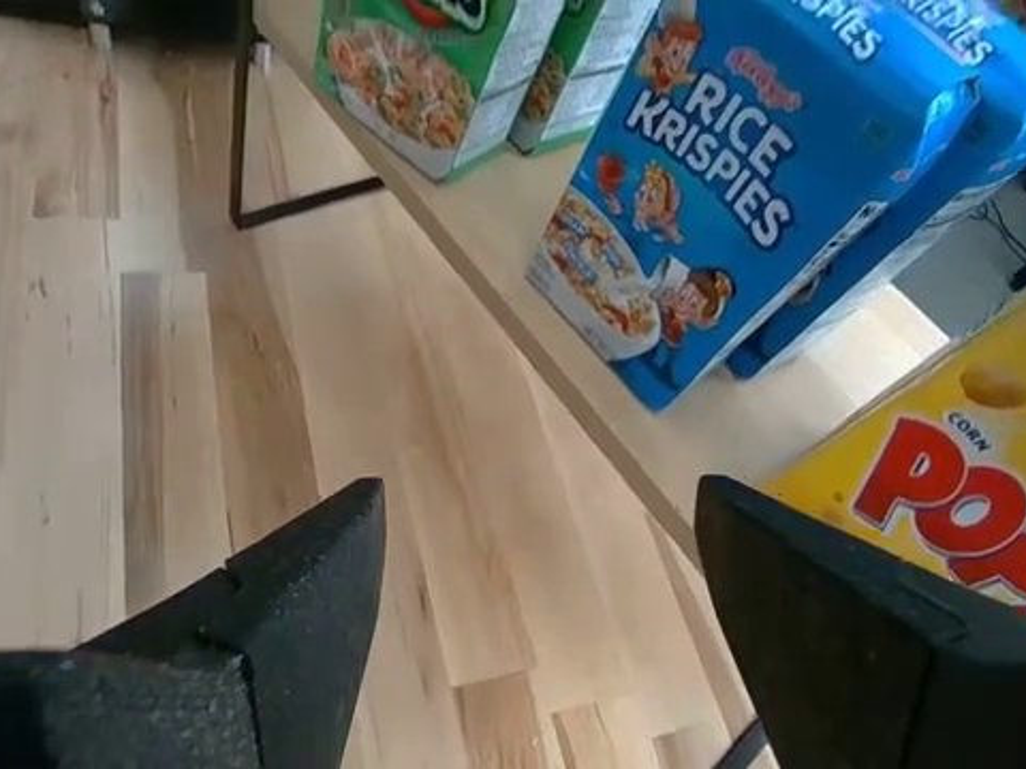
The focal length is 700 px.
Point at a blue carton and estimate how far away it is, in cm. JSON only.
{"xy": [791, 107], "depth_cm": 16.8}
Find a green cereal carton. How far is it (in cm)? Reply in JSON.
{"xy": [430, 63], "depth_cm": 24.4}
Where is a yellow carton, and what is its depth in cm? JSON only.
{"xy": [986, 473], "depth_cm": 14.9}
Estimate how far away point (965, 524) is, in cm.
15.5
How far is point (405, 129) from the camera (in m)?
0.267
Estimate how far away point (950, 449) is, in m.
0.154
